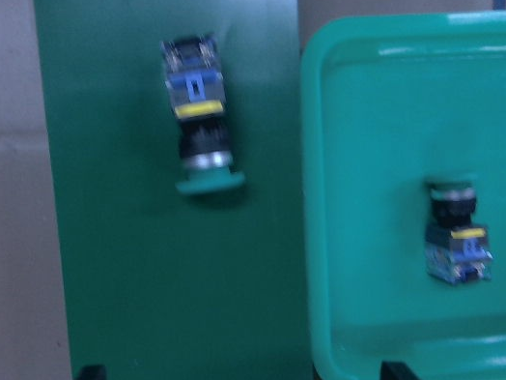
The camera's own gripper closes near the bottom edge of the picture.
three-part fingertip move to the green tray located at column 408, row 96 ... 13.8 cm to the right, 12.8 cm up, 18.6 cm forward
